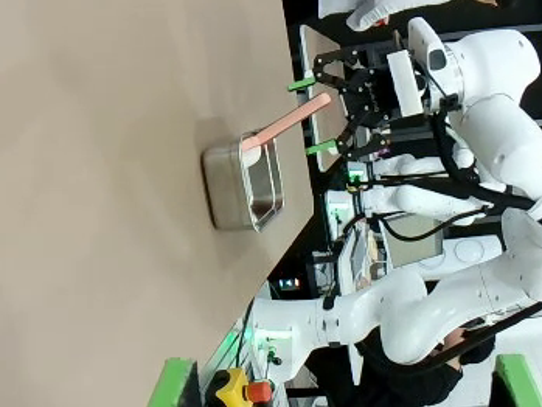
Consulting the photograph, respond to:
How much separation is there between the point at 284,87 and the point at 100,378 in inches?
34.97

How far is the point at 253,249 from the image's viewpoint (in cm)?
85.9

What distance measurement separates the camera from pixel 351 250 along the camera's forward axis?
8.366 feet

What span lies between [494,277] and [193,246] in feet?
2.124

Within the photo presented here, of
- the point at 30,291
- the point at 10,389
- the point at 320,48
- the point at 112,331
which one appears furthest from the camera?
the point at 320,48

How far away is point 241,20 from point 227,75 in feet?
0.509

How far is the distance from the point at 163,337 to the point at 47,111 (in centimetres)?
25.1

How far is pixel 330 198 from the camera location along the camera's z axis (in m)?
2.338

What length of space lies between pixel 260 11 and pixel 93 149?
69.6 centimetres

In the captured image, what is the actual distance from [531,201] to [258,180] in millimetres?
408

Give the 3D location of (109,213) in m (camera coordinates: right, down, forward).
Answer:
(-0.142, 0.008, 0.481)

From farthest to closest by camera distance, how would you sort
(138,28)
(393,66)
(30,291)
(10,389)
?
(393,66) > (138,28) > (30,291) > (10,389)

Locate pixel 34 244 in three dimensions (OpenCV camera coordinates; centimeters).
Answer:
(-16.7, 2.8, 37.6)

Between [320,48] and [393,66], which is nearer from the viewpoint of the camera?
[393,66]

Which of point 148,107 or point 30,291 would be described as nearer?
point 30,291

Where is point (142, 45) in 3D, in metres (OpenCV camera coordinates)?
(-0.139, -0.166, 0.574)

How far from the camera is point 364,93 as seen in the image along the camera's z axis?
715 millimetres

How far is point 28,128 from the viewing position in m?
0.382

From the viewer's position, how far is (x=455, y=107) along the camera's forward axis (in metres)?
0.733

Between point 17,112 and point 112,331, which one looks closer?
point 17,112

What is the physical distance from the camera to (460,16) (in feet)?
14.483

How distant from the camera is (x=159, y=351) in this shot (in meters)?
0.529

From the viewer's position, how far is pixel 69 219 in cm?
42.0
